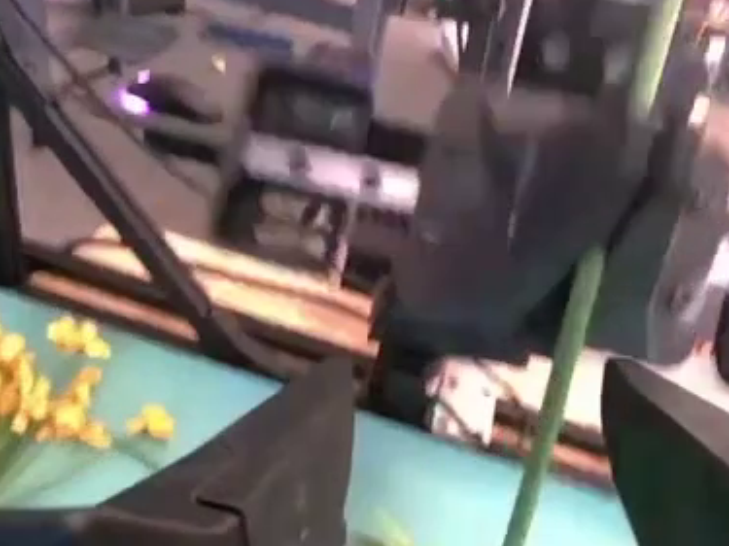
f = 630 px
estimated depth of the spot at pixel (564, 504) - 19.2 inches
the spot at pixel (518, 296) to the spot at pixel (308, 502) straight line - 2.6 inches
spatial distance the spot at pixel (634, 500) to the spot at pixel (59, 107) - 19.0 inches
